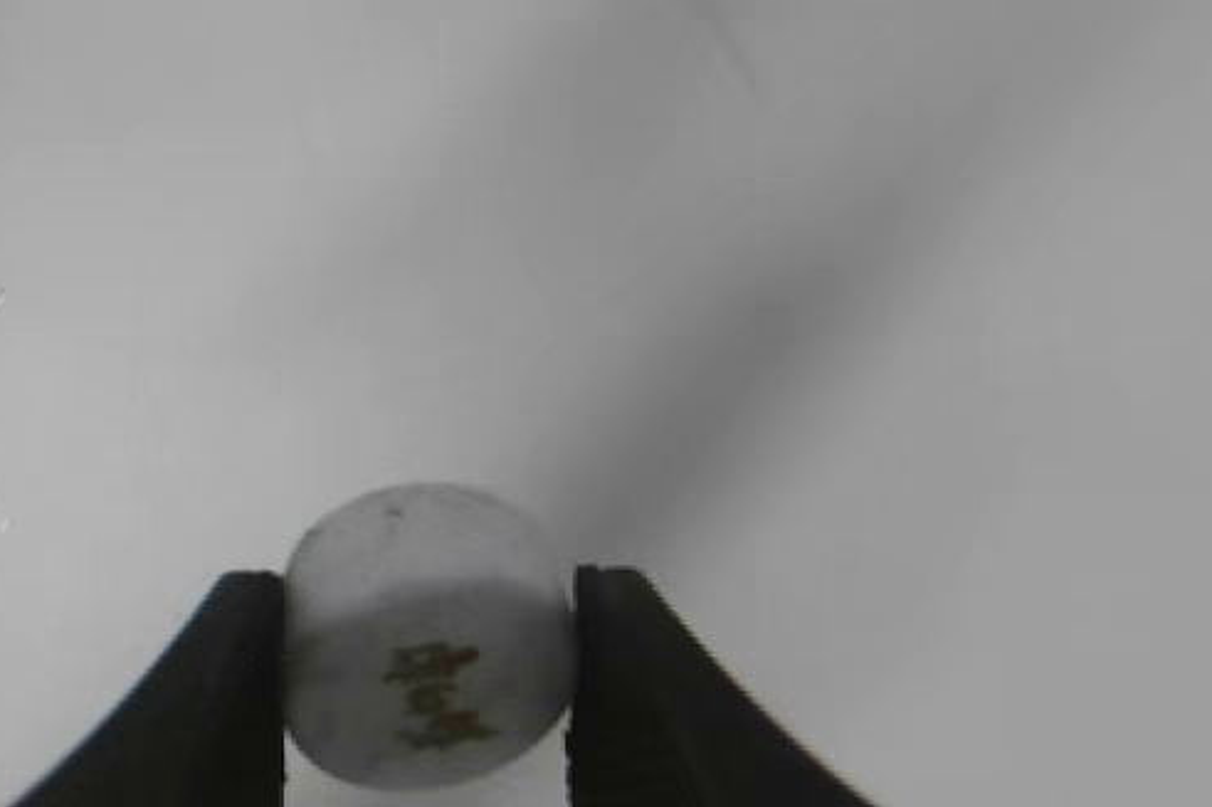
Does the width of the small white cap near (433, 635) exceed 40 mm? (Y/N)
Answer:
N
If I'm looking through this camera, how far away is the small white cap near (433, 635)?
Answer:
approx. 10.3 cm
